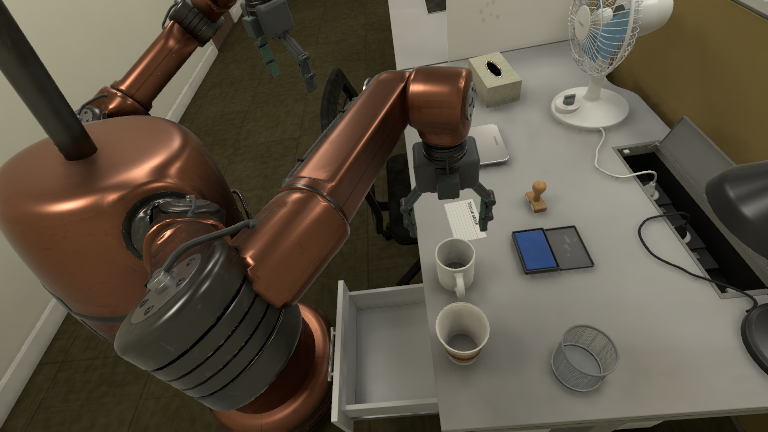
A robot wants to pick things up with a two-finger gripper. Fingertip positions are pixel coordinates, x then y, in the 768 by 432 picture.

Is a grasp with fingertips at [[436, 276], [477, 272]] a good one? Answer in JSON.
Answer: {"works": true}

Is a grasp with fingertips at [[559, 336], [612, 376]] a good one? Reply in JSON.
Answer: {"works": true}

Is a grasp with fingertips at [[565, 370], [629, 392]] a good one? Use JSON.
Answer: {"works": false, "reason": "finger_hits_object"}

